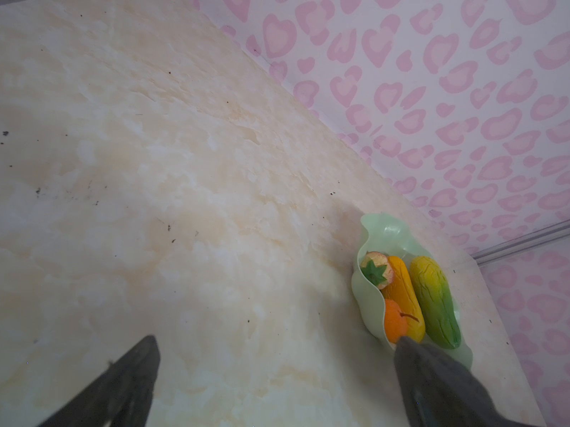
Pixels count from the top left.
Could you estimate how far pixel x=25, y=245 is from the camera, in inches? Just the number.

6.0

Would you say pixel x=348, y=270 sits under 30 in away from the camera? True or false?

true

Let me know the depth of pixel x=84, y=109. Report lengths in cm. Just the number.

22.2

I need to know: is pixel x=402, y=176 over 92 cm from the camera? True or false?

false

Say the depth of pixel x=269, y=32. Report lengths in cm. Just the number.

49.3

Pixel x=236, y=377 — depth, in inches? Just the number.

7.8

